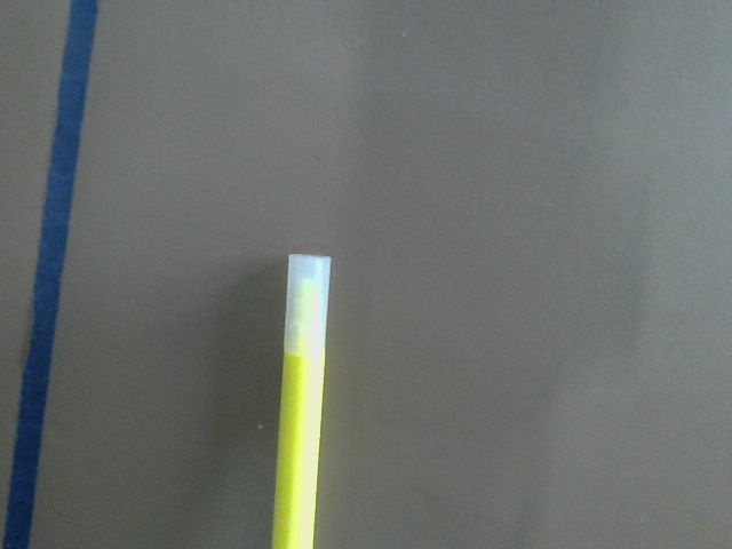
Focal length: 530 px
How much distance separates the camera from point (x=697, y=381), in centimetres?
21.2 centimetres

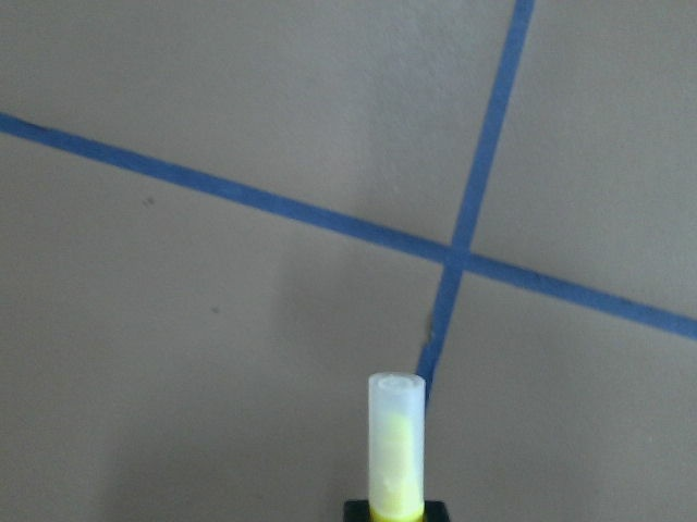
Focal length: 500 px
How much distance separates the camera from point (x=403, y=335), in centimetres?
25.3 centimetres

